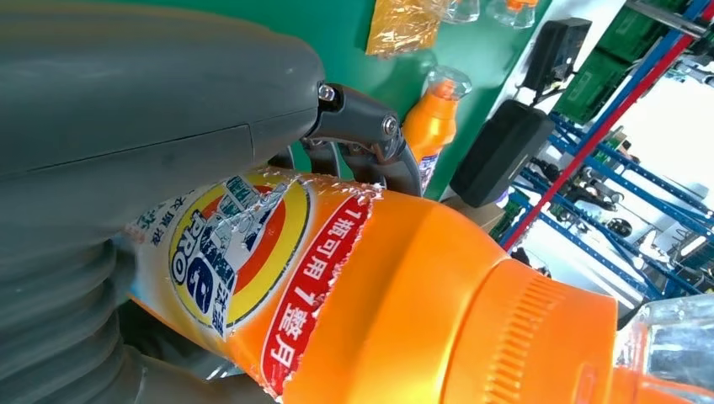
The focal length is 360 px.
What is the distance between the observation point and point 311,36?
336 mm
